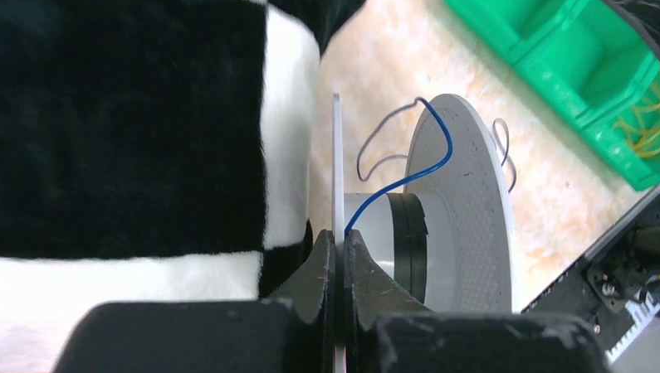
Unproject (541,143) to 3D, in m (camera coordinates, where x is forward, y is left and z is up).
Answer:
(0.466, -0.282, 0.057)

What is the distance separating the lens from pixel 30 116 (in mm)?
177

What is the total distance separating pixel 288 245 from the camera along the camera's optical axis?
0.828 ft

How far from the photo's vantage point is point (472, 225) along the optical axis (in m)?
0.16

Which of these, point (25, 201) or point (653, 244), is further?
point (653, 244)

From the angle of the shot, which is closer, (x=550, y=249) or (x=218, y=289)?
(x=218, y=289)

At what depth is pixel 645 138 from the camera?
1.581 feet

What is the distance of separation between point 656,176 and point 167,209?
557 mm

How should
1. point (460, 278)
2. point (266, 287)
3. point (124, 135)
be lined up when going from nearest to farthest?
point (460, 278) → point (124, 135) → point (266, 287)

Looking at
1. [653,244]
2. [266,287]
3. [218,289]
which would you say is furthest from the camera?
[653,244]

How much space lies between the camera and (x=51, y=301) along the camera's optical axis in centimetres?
18.7

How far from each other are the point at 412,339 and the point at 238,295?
21.3 centimetres

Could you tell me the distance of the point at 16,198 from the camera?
0.18 m

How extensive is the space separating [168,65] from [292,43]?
8.3 cm

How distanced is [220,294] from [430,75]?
1.178 feet

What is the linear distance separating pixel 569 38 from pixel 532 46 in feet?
0.43

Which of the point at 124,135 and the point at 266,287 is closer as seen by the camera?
the point at 124,135

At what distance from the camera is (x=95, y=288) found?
192 millimetres

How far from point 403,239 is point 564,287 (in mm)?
388

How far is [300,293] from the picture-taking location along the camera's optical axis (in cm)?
8.3

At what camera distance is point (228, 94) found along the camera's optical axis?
0.21 meters

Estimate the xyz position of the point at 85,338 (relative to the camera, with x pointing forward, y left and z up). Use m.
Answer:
(0.033, 0.022, -0.014)

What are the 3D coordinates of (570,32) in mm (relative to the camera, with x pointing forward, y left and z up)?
(497, -343, 220)
